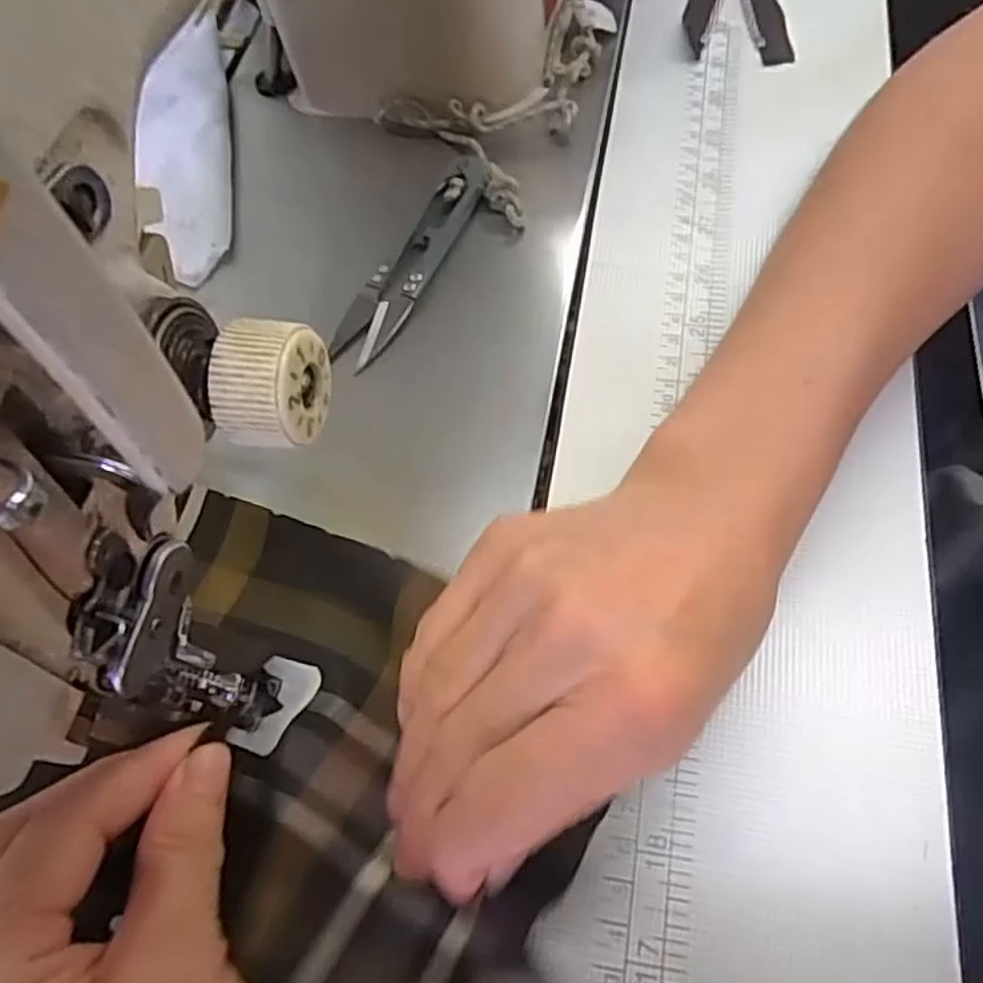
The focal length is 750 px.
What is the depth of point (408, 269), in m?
0.281
